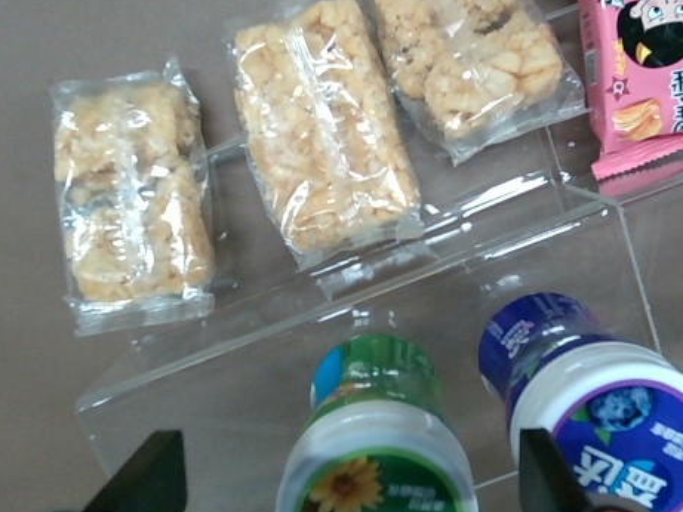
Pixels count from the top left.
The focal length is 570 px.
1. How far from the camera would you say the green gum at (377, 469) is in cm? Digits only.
15.1
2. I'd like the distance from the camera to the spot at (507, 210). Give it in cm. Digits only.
29.8
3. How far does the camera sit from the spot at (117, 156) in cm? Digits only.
26.6
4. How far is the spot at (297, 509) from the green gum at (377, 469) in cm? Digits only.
2.4
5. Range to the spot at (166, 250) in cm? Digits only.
26.7
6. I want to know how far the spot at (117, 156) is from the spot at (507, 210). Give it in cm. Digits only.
19.3
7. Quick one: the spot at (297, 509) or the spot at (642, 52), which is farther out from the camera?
spot at (642, 52)
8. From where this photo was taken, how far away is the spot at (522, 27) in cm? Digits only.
24.3
